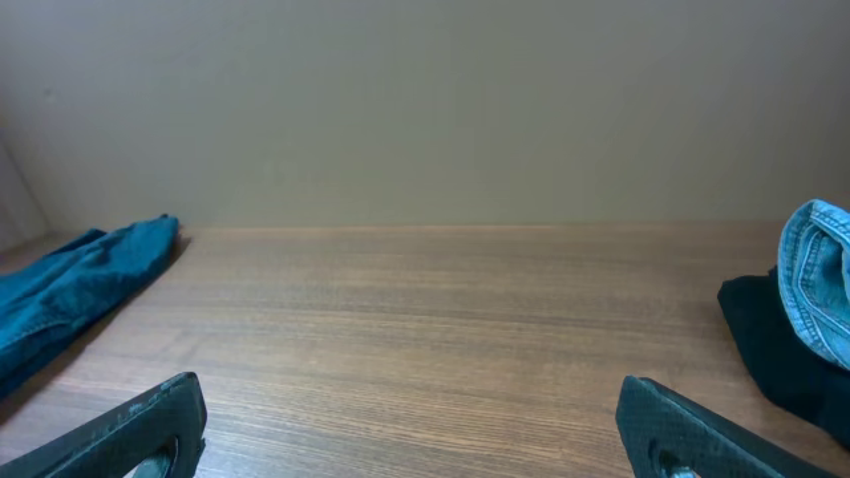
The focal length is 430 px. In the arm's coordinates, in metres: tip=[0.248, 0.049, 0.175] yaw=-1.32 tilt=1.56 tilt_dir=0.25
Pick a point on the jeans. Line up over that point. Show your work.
Jeans: at (817, 280)
Going straight down, the gripper lands: below the picture
Offset right in the picture ≈ 0.256 m
Offset up in the picture ≈ 0.181 m
Picture right, in the arm's axes = (cos(yaw), sin(yaw)) = (cos(-1.32), sin(-1.32)) = (0.248, -0.969)
Picture up, in the arm's axes = (-sin(yaw), cos(yaw)) = (0.969, 0.248)
Move = offset right * picture right + offset up * picture up = 0.256 * (0.248, -0.969) + 0.181 * (0.969, 0.248) = (0.239, -0.203) m
Goal = tip + move = (0.248, 0.049) + (0.239, -0.203) = (0.487, -0.154) m
Length of the move = sqrt(0.239^2 + (-0.203)^2) = 0.314 m
Lined up to begin with (within 0.02 m)? 0.314 >= 0.02, so no
